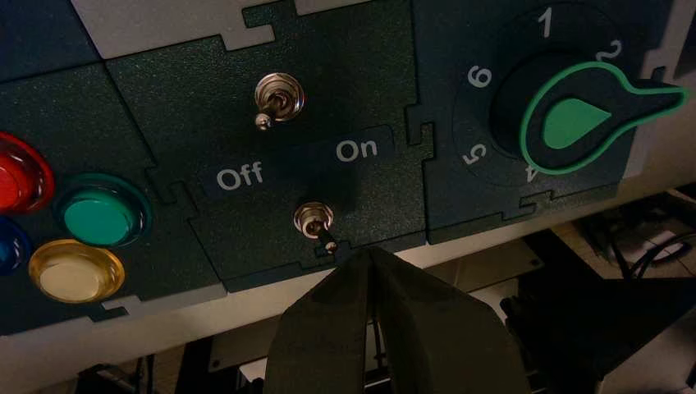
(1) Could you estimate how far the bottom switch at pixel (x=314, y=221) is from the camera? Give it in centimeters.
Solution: 14.9
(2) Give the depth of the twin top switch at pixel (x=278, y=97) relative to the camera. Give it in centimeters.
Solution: 11.8
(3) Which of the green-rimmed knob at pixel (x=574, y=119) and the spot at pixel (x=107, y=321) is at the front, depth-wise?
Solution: green-rimmed knob at pixel (x=574, y=119)
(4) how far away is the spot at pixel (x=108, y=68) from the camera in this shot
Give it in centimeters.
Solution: 11.1
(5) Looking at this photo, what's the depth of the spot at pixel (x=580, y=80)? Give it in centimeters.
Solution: 11.9
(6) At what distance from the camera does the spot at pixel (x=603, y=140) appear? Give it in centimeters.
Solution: 13.3
